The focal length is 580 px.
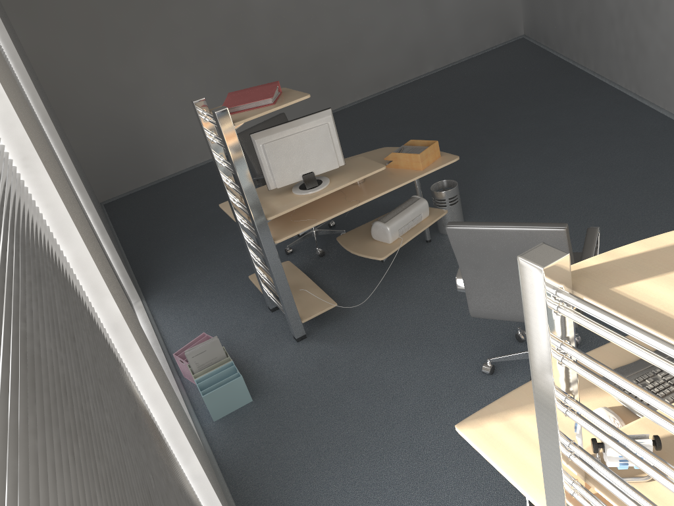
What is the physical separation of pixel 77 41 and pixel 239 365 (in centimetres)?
487

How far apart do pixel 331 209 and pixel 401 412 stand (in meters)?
1.32

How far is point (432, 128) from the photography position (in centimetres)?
673

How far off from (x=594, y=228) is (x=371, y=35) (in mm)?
6379

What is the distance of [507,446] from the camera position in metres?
1.81

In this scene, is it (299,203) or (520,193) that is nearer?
(299,203)

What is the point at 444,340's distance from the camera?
136 inches

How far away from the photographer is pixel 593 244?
2.58m

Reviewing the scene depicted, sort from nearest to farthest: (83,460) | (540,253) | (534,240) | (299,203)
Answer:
(83,460)
(540,253)
(534,240)
(299,203)

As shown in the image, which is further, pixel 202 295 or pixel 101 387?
pixel 202 295

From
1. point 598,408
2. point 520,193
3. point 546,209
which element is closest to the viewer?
point 598,408

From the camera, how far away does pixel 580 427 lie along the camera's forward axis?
1.39 meters

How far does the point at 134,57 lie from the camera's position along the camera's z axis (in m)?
6.98

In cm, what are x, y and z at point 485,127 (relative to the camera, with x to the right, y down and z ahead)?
(161, -136, 633)

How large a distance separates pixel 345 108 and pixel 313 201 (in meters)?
4.88

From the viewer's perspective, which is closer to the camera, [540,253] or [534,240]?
[540,253]

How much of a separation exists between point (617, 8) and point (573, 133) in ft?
5.04

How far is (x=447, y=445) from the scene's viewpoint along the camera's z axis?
110 inches

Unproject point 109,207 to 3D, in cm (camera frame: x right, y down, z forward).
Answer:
(-280, -55, 718)

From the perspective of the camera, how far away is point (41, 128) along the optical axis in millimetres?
3804

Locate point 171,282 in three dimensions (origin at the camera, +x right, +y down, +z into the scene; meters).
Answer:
(-1.42, 0.25, 5.02)

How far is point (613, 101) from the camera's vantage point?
605 centimetres

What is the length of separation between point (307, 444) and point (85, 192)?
2.57m
